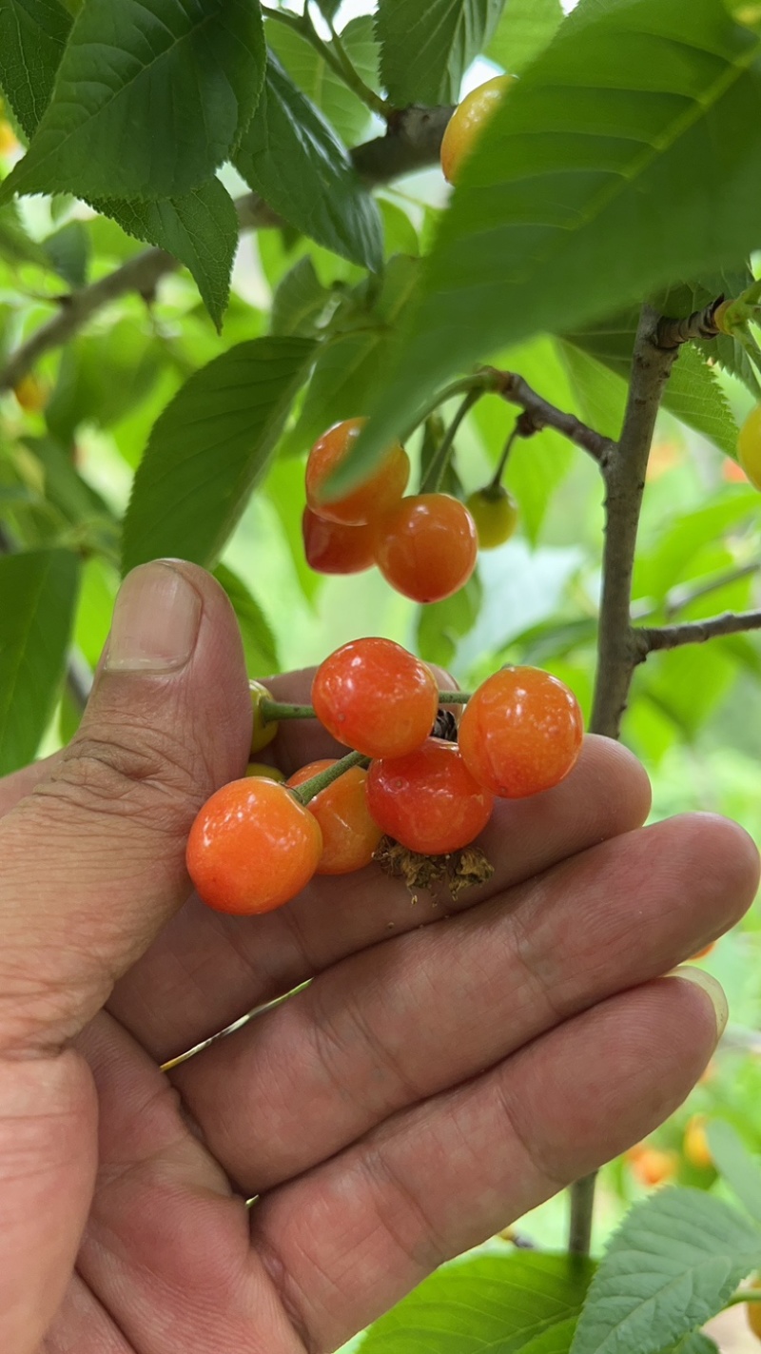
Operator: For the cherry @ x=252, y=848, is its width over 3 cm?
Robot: no
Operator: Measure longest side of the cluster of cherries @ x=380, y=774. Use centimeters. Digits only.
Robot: 5.9
